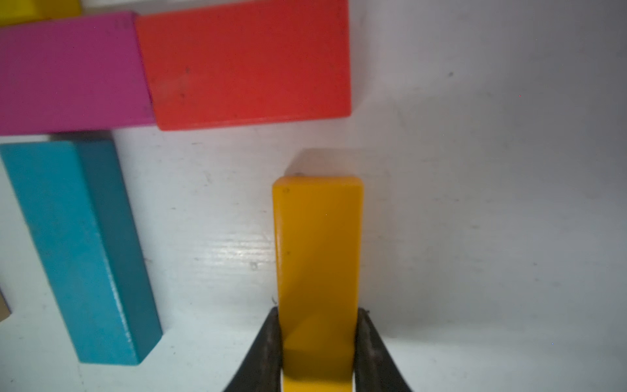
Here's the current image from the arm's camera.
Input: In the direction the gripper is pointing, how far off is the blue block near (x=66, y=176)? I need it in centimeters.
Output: I'd say 0.9 centimeters.
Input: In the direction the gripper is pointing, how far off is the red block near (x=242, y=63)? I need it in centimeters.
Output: I'd say 1.2 centimeters.
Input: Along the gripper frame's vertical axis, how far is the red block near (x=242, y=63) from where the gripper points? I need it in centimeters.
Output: The TCP, moving up or down in gripper coordinates to center on the red block near (x=242, y=63), needs to go 9.1 centimeters up.
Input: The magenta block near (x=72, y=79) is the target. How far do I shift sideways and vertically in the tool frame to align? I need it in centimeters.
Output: Shift 8.0 centimeters to the left and 8.7 centimeters up.
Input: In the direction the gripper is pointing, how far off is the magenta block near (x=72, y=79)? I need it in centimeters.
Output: I'd say 1.3 centimeters.
